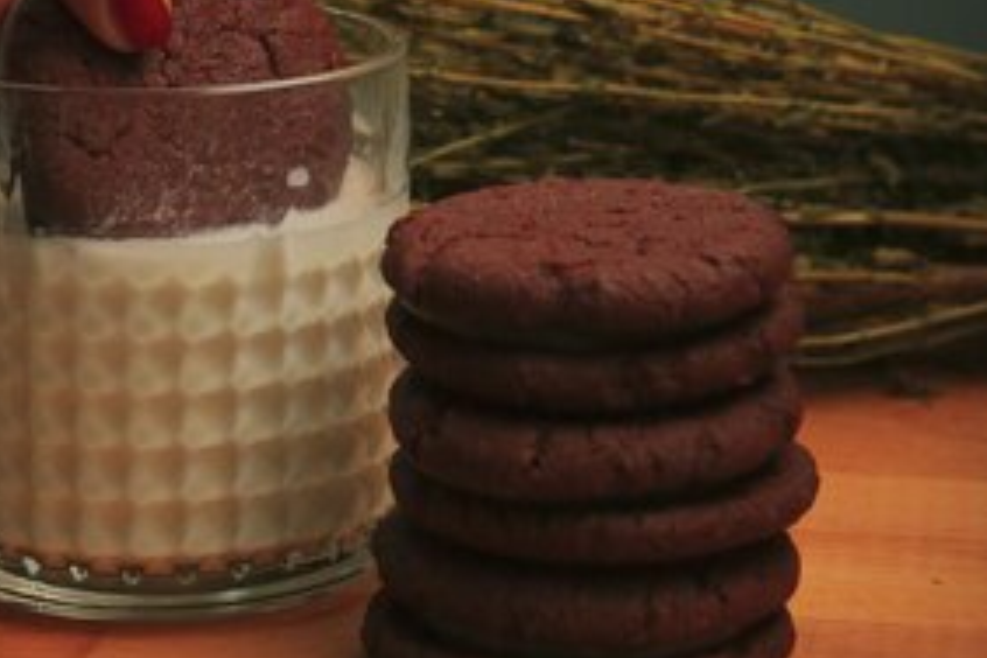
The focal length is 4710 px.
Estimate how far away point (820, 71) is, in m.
0.921
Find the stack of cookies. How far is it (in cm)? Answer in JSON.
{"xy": [589, 453], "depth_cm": 73.3}
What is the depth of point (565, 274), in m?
0.737
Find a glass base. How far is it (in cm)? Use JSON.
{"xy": [141, 582], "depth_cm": 79.6}
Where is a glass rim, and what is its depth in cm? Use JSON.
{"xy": [197, 89], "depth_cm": 78.2}
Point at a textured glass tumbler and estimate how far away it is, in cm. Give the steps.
Position in the image: (159, 358)
Endpoints: (61, 610), (334, 15)
Span in the image = sqrt((334 - 61)^2 + (610 - 15)^2) = 655 px
Actual span: about 11.1 cm
Depth = focal length * actual span / span in the image = 4710 * 11.1 / 655 = 79.8 cm
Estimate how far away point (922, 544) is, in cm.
82.2
